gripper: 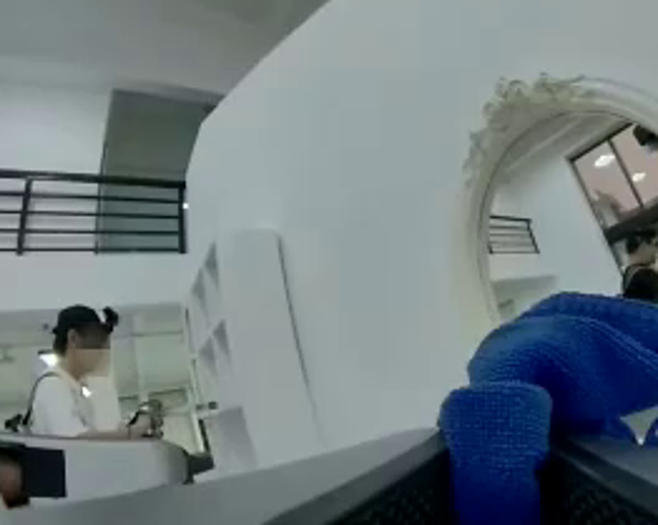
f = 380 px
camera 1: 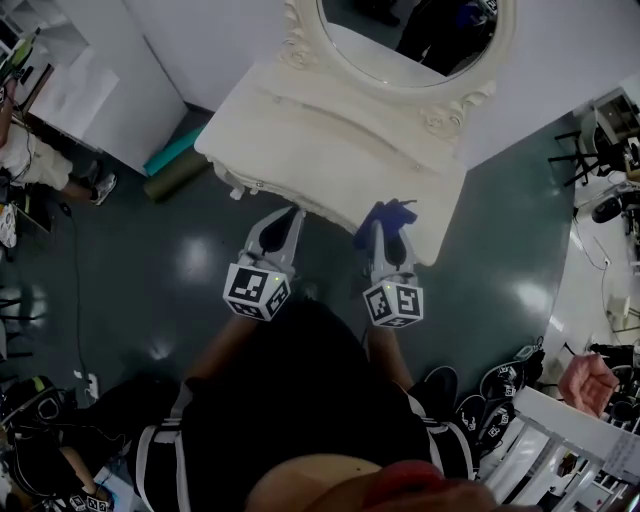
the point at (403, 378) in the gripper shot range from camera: 0.9 m
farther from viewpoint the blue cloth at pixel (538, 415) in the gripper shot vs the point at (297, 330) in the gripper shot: the point at (297, 330) in the gripper shot
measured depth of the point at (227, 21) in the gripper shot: 4.7 m
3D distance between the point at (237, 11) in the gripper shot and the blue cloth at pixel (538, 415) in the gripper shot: 5.7 m
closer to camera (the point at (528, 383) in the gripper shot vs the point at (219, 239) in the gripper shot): the point at (528, 383) in the gripper shot
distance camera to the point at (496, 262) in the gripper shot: 0.7 m
